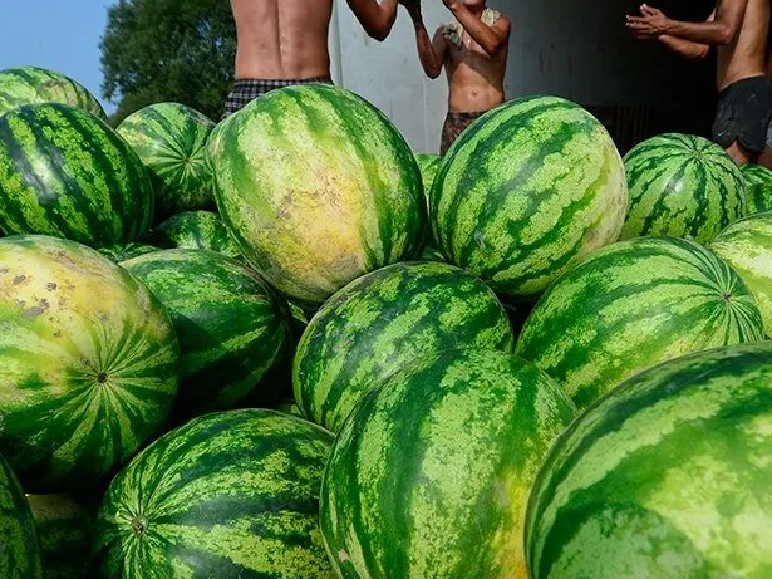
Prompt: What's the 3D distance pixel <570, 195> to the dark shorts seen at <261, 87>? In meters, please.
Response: It's about 1.83 meters.

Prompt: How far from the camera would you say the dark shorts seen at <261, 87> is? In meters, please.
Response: Close to 3.19 meters.

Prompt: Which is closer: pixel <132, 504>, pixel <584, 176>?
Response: Pixel <132, 504>.

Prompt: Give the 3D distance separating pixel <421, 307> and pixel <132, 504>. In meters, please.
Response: Roughly 0.52 meters in a straight line.

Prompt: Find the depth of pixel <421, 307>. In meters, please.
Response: Its depth is about 1.57 meters.

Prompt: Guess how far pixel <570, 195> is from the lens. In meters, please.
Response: About 1.66 meters.

